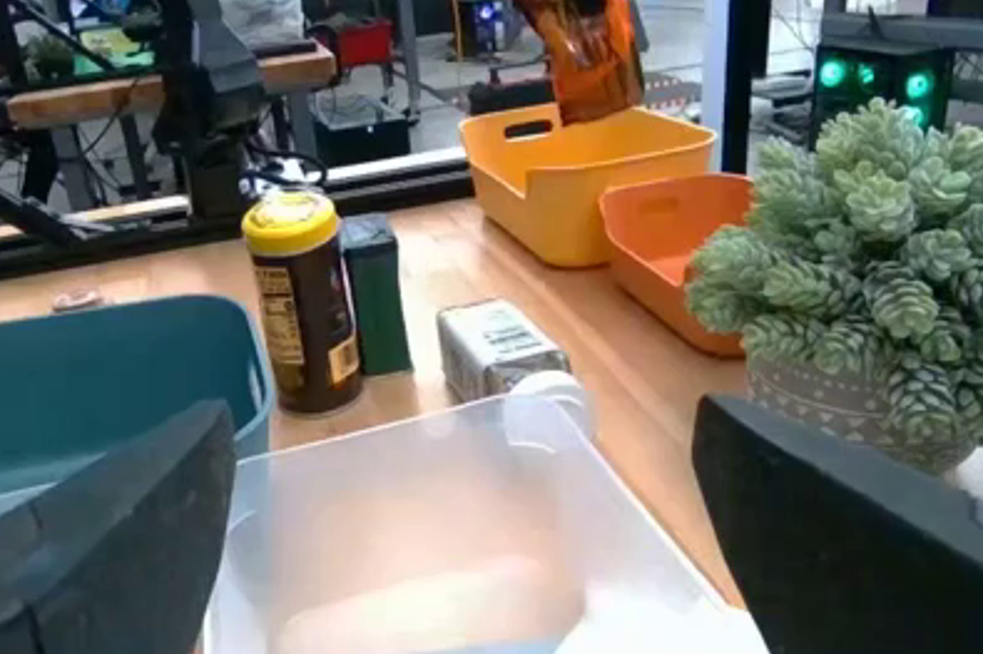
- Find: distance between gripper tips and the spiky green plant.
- 24.7 cm.
